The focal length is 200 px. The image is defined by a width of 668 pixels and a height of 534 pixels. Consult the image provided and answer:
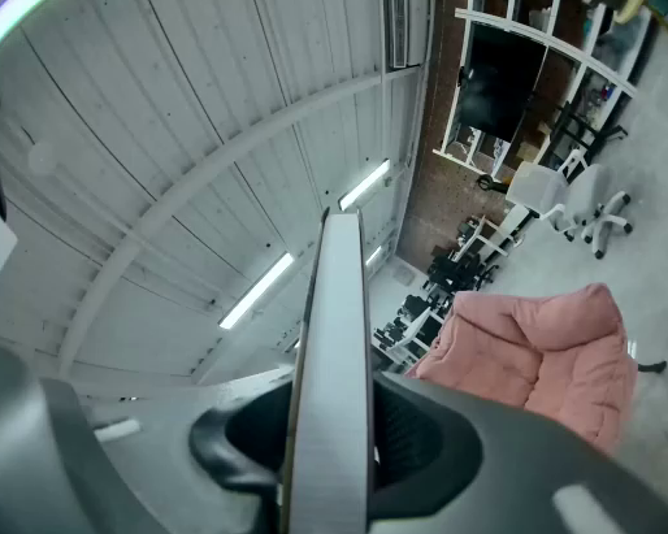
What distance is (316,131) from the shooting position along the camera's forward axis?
2184mm

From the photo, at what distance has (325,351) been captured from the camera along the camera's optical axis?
0.282 feet

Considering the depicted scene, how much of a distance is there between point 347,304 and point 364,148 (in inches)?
143.45

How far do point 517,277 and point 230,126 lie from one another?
4103 mm

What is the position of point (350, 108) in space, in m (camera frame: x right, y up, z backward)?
(0.220, 2.202, -2.307)

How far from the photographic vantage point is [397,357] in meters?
5.050

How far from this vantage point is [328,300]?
3.86 inches

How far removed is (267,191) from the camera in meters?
2.186

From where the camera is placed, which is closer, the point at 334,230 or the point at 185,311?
the point at 334,230

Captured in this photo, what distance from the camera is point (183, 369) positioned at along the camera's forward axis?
246.9cm

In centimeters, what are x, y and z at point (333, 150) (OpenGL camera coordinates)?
(-1.1, 167.8, -258.6)

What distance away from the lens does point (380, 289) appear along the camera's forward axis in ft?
18.703

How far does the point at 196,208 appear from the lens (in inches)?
64.62

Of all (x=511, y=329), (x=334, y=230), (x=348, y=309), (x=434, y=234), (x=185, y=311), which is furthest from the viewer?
(x=434, y=234)

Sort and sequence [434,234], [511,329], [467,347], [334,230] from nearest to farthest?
[334,230]
[511,329]
[467,347]
[434,234]

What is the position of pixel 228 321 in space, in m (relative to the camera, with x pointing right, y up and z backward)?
(-1.290, -0.655, -2.160)

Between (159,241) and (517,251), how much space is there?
5.066 metres

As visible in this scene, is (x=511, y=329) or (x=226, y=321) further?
(x=226, y=321)

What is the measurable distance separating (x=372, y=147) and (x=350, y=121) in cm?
87.2

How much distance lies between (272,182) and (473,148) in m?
2.946

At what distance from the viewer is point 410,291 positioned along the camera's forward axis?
557.7 centimetres

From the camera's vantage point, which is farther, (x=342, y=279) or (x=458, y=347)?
(x=458, y=347)

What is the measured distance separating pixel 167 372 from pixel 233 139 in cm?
325.9
